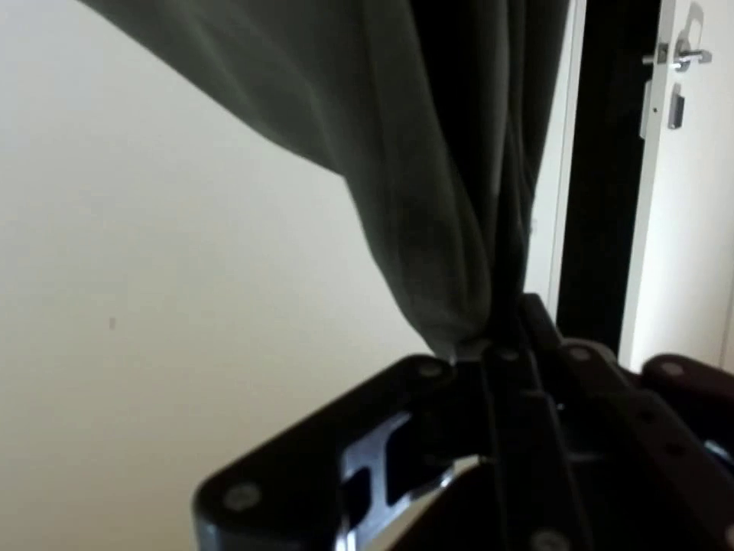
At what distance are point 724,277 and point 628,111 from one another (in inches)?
35.80

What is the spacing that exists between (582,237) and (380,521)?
68.79 inches

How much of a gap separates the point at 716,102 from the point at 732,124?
6.88 inches

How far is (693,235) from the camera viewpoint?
5.890ft

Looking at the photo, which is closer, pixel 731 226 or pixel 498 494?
pixel 498 494

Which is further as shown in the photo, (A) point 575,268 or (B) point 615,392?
(A) point 575,268

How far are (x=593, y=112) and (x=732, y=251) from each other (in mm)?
933

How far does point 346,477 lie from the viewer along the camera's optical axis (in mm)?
97

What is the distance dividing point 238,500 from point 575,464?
5.5 cm

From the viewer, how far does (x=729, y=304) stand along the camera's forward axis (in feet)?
6.79

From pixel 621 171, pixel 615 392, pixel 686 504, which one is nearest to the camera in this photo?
pixel 686 504

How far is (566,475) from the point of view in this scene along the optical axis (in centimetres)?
7.9

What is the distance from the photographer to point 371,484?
0.11m

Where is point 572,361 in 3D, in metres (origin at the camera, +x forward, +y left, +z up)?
(0.123, -0.046, -0.019)

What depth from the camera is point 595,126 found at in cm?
161.0

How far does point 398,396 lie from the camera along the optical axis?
111mm

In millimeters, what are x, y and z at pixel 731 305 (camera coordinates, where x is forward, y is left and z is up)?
(2064, -1408, -117)

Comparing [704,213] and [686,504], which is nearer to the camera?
[686,504]

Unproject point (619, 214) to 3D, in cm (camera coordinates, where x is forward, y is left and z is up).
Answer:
(162.0, -75.5, 18.2)

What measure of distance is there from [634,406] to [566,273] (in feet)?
5.85

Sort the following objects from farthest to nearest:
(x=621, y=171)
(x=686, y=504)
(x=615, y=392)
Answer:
(x=621, y=171) > (x=615, y=392) > (x=686, y=504)

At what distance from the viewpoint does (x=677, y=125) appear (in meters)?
1.56

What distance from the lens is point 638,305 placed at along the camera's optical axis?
165.2cm
